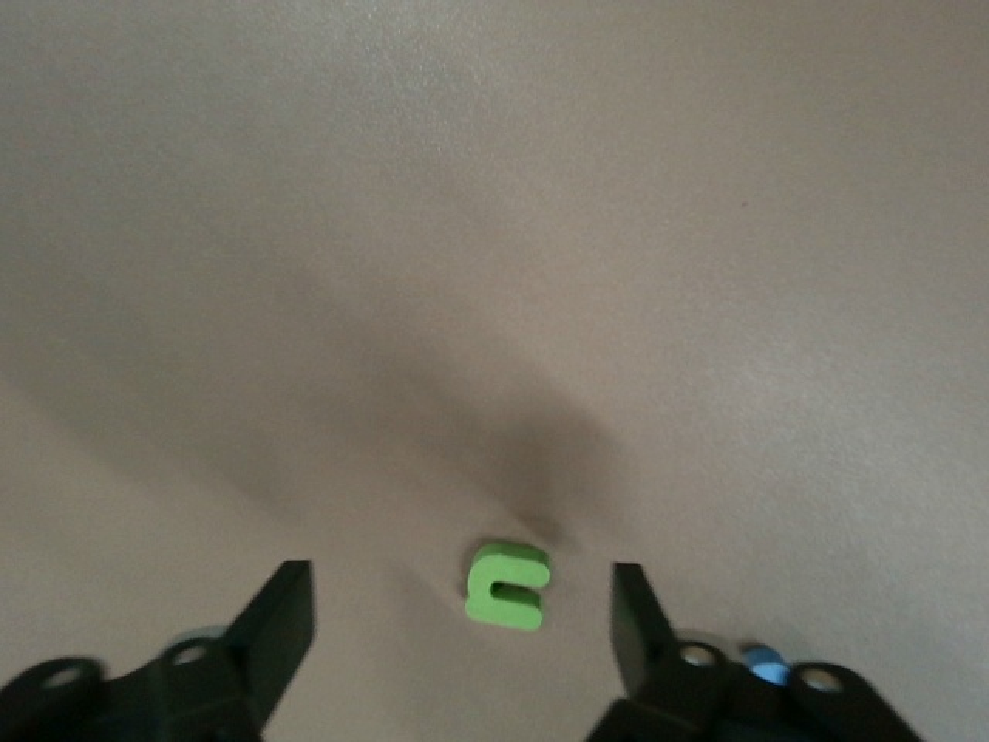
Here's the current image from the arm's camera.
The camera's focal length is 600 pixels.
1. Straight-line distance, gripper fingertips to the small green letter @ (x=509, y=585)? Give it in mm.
28
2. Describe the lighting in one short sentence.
The light is dim, with soft shadows and a faint sheen on the surface.
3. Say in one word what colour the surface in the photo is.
Beige
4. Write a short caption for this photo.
Green letter between gripper fingers
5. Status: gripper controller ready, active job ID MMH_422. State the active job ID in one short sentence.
The active job ID is MMH_422.
